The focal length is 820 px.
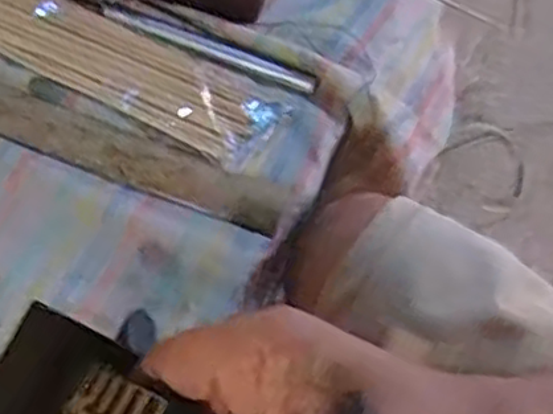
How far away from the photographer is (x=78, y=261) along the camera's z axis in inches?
19.20

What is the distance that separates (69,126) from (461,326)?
0.28 meters

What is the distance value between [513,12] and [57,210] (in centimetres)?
82.4

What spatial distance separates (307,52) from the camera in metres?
0.58

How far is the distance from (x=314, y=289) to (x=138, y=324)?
0.525 ft

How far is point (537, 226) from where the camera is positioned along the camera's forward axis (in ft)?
3.51

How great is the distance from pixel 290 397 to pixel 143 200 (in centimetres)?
27.5

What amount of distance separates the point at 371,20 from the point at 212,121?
0.16m

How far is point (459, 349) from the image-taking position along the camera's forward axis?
437 mm

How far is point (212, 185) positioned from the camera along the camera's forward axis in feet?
1.72

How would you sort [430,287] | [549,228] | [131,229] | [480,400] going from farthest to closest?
[549,228]
[131,229]
[430,287]
[480,400]

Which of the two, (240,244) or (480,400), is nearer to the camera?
(480,400)

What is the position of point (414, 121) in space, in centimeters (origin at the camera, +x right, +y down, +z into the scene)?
(9.8, -6.1, 58.9)

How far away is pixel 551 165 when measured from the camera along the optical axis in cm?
108.6

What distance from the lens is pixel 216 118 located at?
21.37 inches

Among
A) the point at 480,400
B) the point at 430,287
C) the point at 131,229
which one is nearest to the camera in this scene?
the point at 480,400

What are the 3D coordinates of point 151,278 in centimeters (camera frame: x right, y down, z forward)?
(-7.4, 4.2, 48.6)

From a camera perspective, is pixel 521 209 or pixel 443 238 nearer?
pixel 443 238

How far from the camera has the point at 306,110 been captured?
56.2 centimetres

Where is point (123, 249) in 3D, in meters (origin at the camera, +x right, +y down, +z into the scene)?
(-0.093, 0.026, 0.494)

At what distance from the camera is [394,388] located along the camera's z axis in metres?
0.27

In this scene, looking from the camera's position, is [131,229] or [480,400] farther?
[131,229]

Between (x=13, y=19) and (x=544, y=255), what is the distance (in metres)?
0.76
